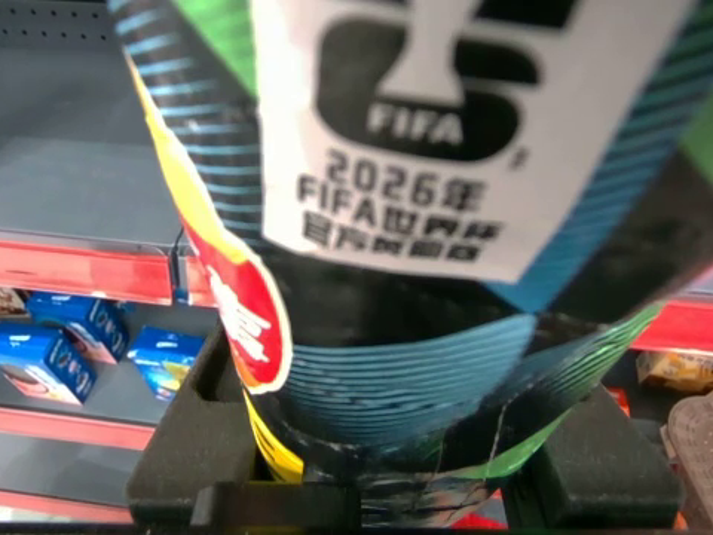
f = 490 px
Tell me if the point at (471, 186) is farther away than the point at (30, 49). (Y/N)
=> N
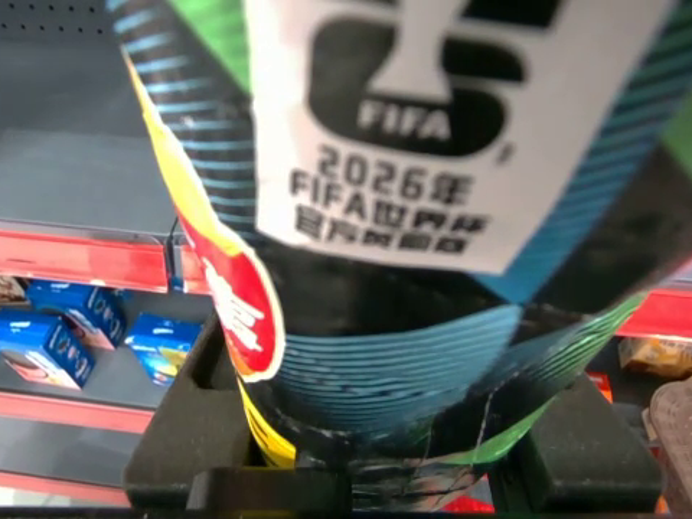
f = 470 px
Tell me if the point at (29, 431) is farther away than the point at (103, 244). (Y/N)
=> Y
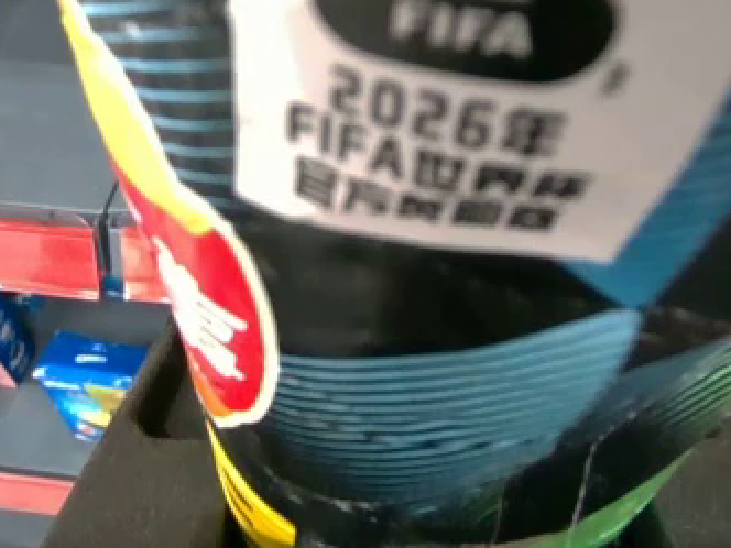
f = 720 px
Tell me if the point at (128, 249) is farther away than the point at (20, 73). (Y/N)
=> N
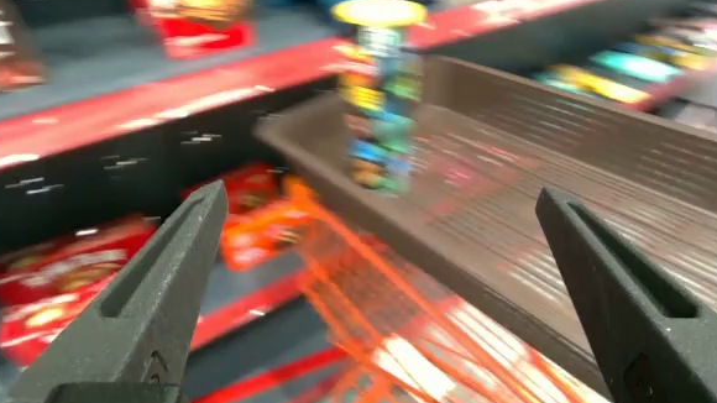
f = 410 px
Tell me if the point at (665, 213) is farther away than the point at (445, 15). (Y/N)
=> N
